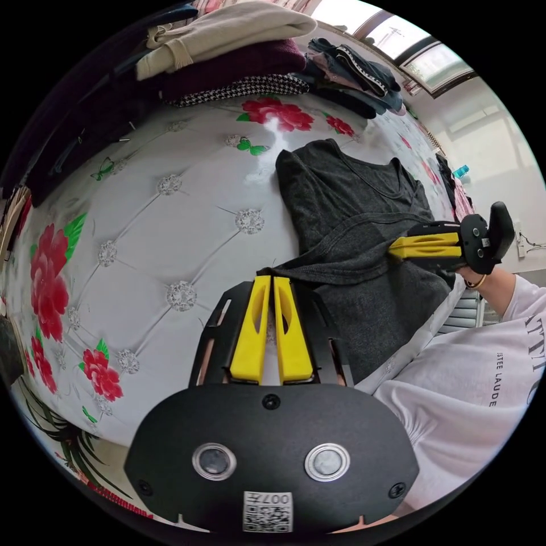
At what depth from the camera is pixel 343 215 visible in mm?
260

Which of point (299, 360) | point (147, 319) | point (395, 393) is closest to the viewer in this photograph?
point (299, 360)

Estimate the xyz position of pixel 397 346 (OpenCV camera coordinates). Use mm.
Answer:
(238, 133, 239)

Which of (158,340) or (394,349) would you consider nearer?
(158,340)

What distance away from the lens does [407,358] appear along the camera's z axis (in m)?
0.290

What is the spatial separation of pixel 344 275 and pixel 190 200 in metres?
0.258

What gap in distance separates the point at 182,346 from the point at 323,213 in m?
0.293

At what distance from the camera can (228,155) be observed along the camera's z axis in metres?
0.221

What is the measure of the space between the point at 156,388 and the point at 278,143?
1.555 ft

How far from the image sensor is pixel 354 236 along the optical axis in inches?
10.21

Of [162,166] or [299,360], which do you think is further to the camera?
[162,166]

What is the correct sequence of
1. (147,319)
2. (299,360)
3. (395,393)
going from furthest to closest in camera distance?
1. (395,393)
2. (147,319)
3. (299,360)

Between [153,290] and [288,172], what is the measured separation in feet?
0.854

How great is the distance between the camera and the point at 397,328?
256 mm

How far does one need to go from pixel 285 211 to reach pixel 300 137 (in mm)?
206

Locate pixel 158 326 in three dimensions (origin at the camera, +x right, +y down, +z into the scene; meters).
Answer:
(-0.158, 0.067, 0.176)

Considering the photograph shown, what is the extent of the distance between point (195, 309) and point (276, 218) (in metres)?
0.175

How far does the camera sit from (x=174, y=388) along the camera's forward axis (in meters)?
0.170

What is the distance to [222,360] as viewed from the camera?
0.211ft

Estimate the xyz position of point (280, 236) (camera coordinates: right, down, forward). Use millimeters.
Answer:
(8, -60, 233)

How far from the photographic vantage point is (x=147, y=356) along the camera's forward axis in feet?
0.544

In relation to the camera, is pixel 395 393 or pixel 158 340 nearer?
pixel 158 340

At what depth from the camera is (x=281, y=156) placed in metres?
0.210
